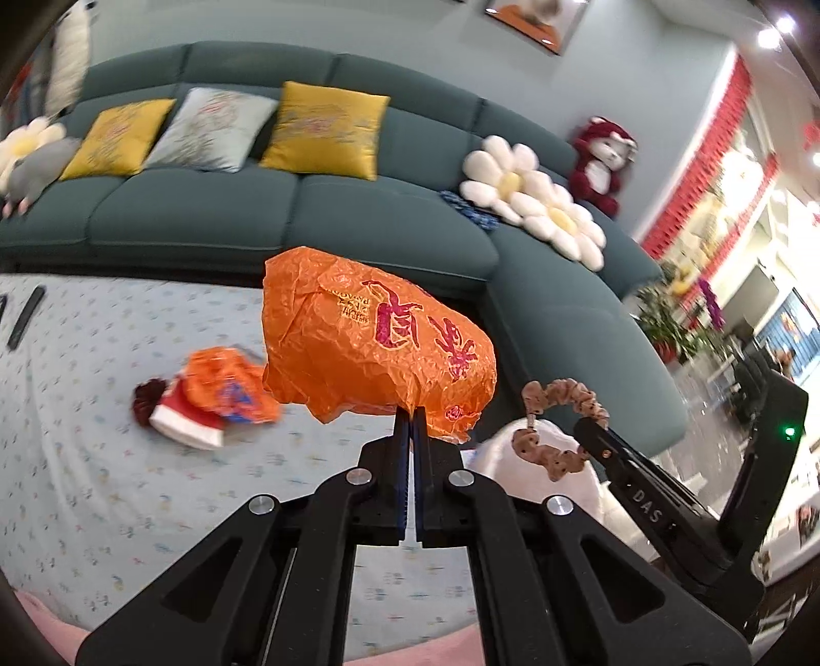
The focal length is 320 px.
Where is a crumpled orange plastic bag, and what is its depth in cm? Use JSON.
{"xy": [380, 344], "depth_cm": 12.1}
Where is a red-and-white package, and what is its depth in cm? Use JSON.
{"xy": [187, 425], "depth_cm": 27.9}
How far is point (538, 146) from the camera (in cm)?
139.5
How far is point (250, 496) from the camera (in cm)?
29.1
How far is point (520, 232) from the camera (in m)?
1.26
